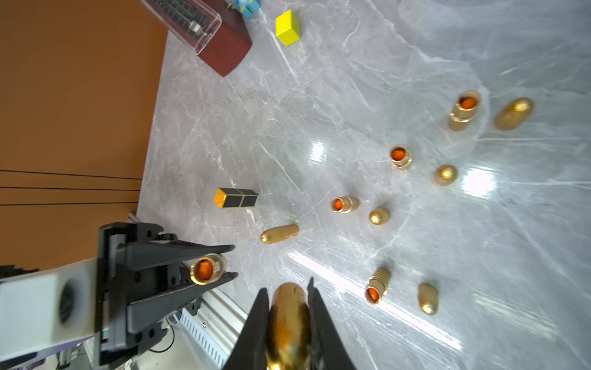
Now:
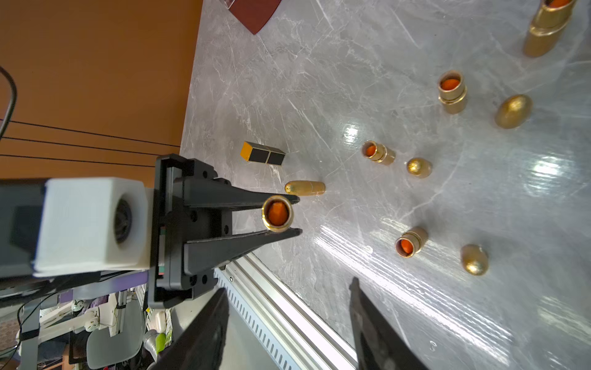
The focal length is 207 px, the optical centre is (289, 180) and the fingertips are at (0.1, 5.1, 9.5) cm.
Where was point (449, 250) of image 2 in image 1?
[408, 288]
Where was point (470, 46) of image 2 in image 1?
[411, 116]
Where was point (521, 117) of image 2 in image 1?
[452, 179]
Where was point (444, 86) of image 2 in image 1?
[394, 156]
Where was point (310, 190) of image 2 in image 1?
[284, 234]
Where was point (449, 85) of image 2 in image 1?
[398, 155]
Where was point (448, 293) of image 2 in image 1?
[410, 328]
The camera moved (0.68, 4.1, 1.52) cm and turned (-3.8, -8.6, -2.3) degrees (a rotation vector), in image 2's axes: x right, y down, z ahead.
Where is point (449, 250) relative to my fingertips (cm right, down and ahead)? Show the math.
In image 1: (408, 288)
Lens distortion: small, but non-square pixels can throw off triangulation
Depth: about 20.6 cm
Right of the camera: about 16.0 cm
Down from the camera: about 6.5 cm
Offset = (right, down, depth) - fingertips = (16.0, 6.5, 20.6) - (0.1, 5.1, 9.5) = (15.9, 1.4, 11.1) cm
Between the fingers? no
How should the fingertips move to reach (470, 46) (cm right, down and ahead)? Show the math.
In image 1: (411, 116)
Lens distortion: small, but non-square pixels can throw off triangulation
Depth: about 20.2 cm
Right of the camera: about 17.8 cm
Down from the camera: about -12.2 cm
Offset = (right, down, depth) - fingertips = (17.8, -12.2, 20.2) - (0.1, 5.1, 9.5) = (17.7, -17.3, 10.7) cm
Between the fingers? no
